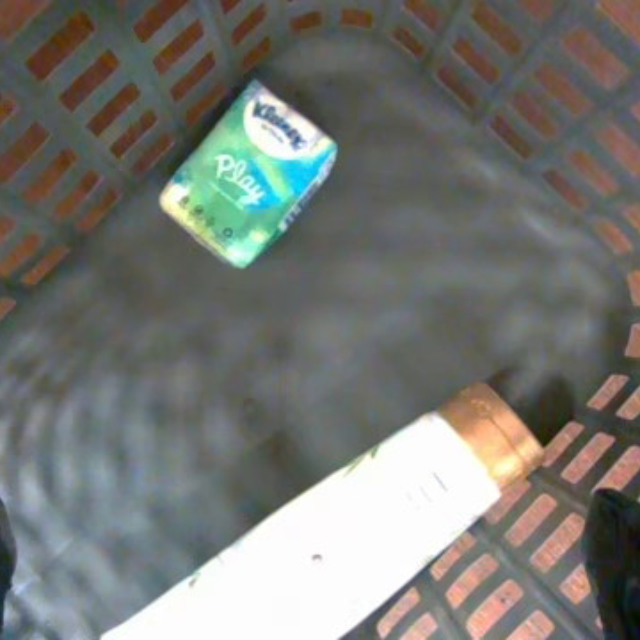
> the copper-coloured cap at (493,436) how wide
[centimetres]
approximately 2.7 cm
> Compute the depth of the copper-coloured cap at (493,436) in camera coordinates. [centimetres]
approximately 25.0 cm
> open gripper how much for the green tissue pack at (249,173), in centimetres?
approximately 7.6 cm
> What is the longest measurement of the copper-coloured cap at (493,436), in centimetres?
approximately 4.5 cm
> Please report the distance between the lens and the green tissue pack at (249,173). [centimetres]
approximately 26.5 cm
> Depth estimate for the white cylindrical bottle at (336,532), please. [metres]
approximately 0.254 m
